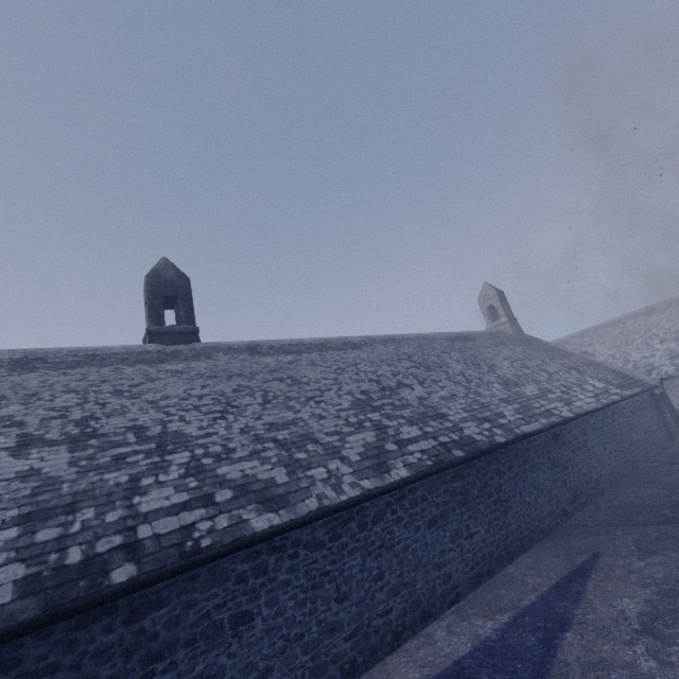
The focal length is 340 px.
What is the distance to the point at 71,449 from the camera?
23.5 feet

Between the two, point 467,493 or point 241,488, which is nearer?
point 241,488

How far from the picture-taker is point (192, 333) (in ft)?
44.4

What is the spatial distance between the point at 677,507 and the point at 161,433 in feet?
47.3

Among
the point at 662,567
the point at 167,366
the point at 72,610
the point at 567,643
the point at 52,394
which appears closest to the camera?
the point at 72,610

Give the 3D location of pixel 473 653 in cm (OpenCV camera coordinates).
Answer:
(240, 560, 607)

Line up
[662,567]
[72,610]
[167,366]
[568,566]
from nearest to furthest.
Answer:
1. [72,610]
2. [662,567]
3. [568,566]
4. [167,366]

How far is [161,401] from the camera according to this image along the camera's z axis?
31.3 feet

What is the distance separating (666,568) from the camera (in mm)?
7109

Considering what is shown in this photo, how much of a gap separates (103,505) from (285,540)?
10.9ft

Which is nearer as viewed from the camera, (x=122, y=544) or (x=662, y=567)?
(x=122, y=544)

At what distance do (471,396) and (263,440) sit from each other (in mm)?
8512

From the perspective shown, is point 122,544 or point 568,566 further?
point 568,566

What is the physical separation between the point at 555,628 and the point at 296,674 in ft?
15.3

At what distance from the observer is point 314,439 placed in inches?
355

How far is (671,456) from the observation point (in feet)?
49.9

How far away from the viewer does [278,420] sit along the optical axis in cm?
963

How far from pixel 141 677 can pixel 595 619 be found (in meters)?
7.55

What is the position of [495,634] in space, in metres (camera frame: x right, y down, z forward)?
(2.95, 5.57, 6.39)

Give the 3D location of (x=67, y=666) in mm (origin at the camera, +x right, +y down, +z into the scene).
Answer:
(-3582, 4308, 4469)

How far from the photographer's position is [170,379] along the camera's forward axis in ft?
35.7

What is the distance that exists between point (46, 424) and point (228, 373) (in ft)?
16.8

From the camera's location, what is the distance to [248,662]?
17.9 ft
